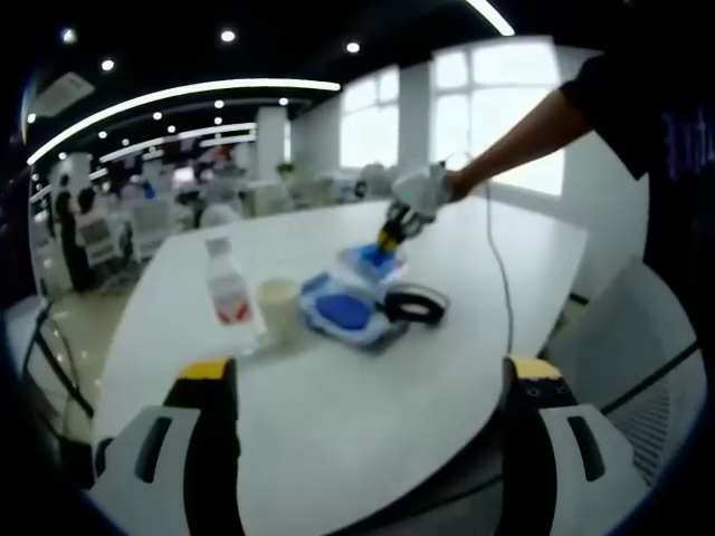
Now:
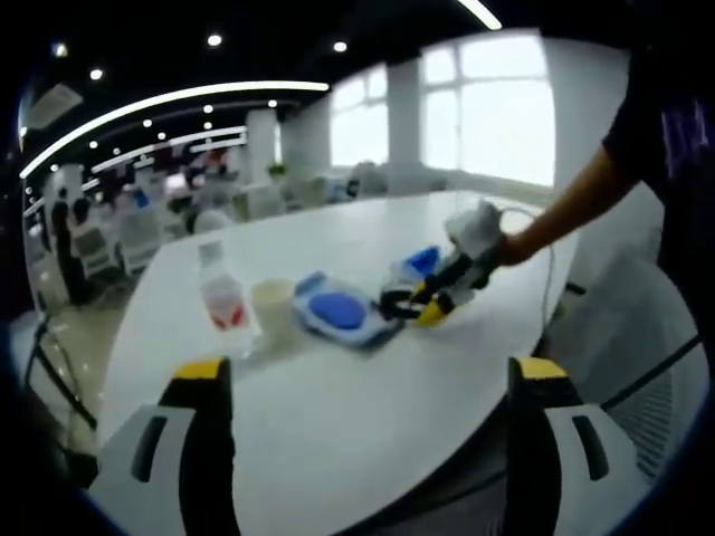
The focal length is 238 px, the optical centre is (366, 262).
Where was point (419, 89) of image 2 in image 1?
[430, 93]
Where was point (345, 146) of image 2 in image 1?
[355, 147]
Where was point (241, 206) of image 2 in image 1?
[249, 202]
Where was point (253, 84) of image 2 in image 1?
[264, 81]
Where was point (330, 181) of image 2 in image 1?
[338, 181]
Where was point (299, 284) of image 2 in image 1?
[305, 283]
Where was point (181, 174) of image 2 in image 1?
[189, 168]
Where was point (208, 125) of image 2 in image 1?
[218, 120]
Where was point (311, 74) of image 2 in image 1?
[322, 74]
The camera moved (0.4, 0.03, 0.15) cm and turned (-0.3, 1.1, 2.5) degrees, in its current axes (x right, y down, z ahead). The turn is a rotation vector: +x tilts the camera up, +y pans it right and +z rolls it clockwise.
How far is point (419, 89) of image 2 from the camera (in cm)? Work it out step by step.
In image 1: (430, 93)
Lens distortion: too large to triangulate
Estimated depth: about 240.9 cm
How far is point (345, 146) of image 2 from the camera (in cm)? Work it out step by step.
In image 1: (355, 147)
Lens distortion: too large to triangulate
Estimated depth: about 390.6 cm
